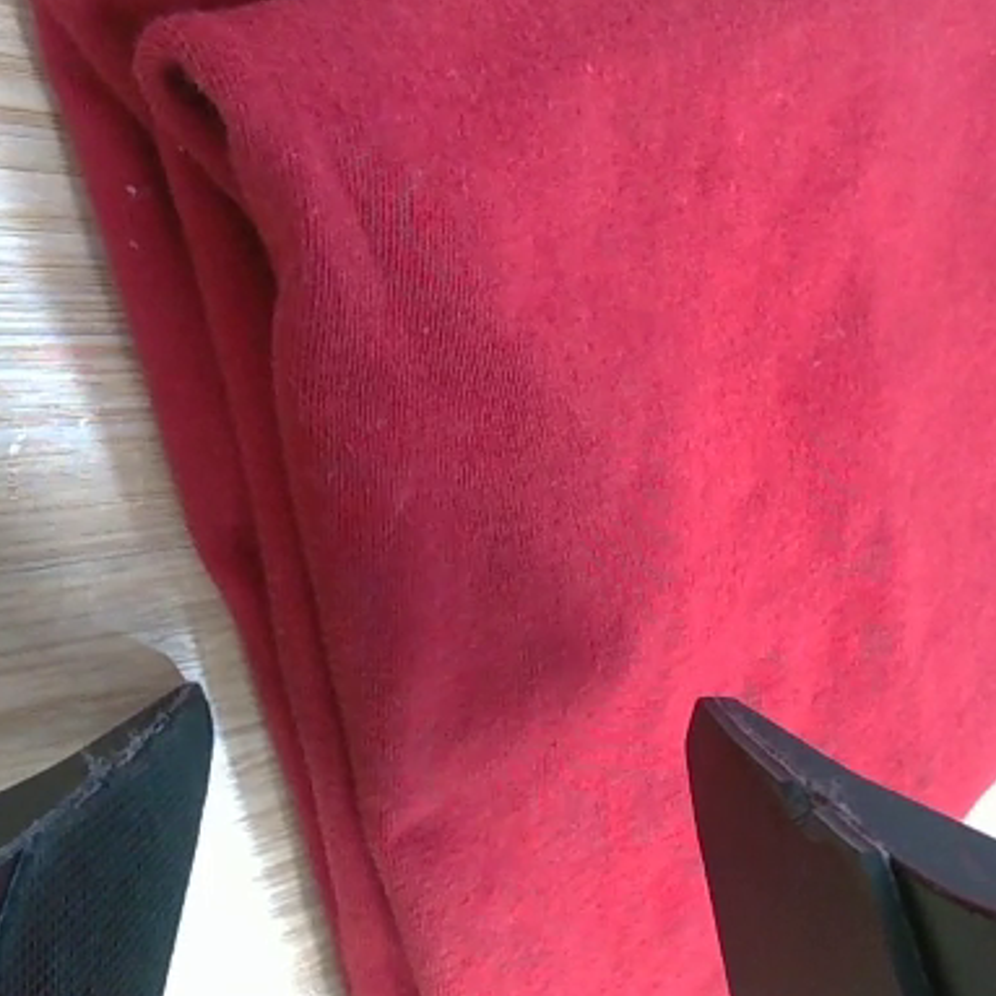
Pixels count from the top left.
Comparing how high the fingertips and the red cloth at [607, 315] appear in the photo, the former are lower.
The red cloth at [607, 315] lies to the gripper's right.
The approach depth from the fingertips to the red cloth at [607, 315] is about 36 mm.
